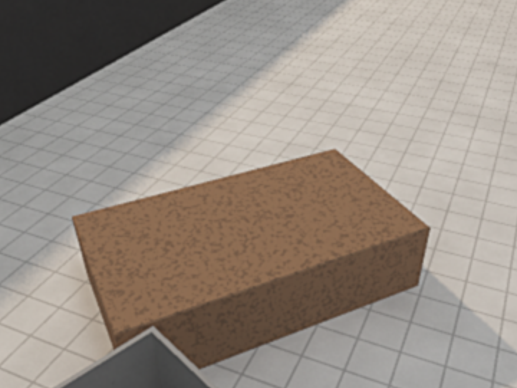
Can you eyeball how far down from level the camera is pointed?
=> 34 degrees
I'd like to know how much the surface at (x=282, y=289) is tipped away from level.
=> 90 degrees
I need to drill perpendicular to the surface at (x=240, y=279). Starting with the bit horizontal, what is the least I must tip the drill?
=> 90 degrees
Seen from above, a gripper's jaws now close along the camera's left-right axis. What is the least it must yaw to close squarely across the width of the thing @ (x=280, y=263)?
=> 65 degrees
